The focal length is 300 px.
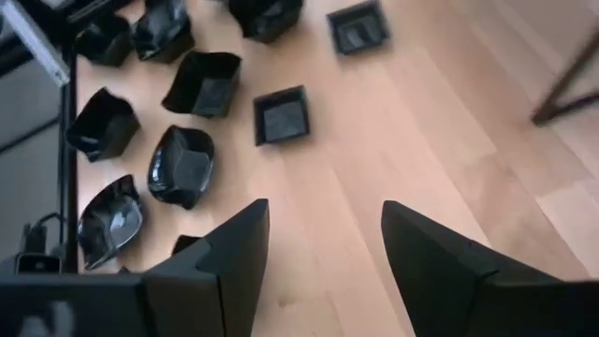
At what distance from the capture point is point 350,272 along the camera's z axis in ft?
0.89

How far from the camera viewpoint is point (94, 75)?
1.591 feet

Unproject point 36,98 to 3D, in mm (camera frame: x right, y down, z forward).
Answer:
(-444, -118, 509)

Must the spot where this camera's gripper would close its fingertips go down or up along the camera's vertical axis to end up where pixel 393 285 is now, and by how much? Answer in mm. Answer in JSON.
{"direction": "down", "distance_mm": 80}

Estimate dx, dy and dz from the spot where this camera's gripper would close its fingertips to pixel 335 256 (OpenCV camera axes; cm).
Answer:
(2.3, 6.2, 17.0)

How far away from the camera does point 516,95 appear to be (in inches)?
11.00

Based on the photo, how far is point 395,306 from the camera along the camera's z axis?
0.25 metres

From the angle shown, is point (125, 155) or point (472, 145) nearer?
point (472, 145)

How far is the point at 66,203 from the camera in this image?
40.1cm

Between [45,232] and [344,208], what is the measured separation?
14.26 inches

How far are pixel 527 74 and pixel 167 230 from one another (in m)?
0.40

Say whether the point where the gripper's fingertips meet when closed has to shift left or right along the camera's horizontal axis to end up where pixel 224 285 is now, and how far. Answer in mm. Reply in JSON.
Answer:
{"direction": "left", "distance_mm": 25}

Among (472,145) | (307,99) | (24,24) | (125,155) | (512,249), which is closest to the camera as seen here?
(512,249)

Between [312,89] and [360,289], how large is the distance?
0.712 feet

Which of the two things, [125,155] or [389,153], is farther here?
[125,155]

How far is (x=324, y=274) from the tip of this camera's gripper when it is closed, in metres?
0.18

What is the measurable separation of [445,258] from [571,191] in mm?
253

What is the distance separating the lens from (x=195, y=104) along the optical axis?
0.39 metres

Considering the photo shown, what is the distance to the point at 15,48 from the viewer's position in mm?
564

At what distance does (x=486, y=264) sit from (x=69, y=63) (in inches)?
25.72

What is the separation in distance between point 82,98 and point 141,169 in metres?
0.20

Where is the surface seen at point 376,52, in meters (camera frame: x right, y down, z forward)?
(0.087, -0.130, 0.340)

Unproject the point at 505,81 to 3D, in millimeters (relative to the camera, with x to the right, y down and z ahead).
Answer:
(196, -82, 286)

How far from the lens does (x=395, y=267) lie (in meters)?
0.10

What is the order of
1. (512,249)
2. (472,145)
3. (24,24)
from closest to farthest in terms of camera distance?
(512,249) < (472,145) < (24,24)

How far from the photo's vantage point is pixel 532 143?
0.860 feet

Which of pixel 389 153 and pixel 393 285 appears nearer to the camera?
pixel 393 285
